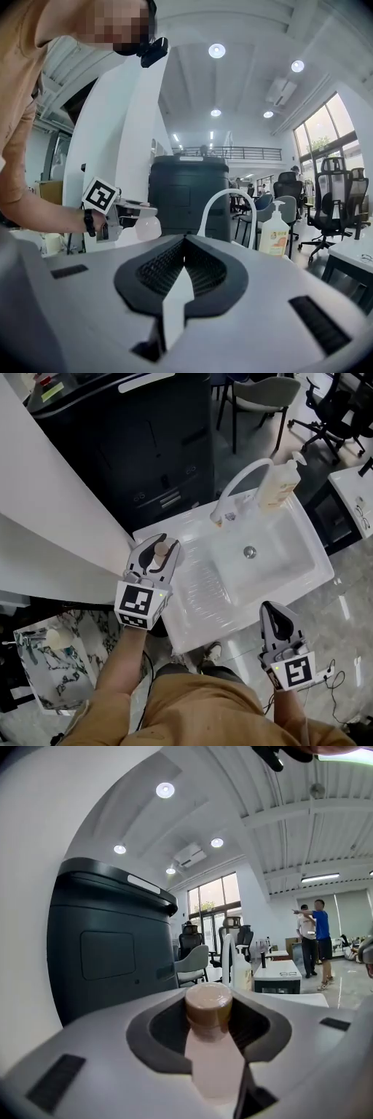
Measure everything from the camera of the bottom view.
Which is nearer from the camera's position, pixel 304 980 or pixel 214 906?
pixel 304 980

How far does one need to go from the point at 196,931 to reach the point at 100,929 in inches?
72.61

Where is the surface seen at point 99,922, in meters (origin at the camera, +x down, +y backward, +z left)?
(-0.026, -0.280, 0.235)

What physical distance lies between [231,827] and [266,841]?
37.83 inches

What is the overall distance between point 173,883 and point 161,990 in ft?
21.917

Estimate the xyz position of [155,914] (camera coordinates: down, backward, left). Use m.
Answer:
(-0.071, -0.465, 0.127)

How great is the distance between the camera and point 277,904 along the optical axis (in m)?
3.623

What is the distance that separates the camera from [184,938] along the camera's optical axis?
1.933m

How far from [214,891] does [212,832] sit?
271.4 centimetres

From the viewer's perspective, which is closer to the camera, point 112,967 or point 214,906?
point 112,967

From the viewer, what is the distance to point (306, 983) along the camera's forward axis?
156.6 cm

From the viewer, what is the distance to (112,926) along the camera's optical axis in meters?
0.310

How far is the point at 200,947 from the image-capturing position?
1236 millimetres

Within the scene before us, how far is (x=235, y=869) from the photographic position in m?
4.592

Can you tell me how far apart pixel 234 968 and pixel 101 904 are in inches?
18.84

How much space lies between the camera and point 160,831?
368.6 cm

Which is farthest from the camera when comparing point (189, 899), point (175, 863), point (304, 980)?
point (189, 899)

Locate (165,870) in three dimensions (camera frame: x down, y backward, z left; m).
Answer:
(-3.358, -5.898, 1.231)

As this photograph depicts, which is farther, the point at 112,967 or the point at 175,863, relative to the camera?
the point at 175,863

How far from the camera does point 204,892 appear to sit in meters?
5.900

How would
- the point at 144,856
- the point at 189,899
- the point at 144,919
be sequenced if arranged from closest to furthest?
the point at 144,919
the point at 144,856
the point at 189,899

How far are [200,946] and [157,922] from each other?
82.4 centimetres

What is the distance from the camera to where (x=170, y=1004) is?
7.1 cm
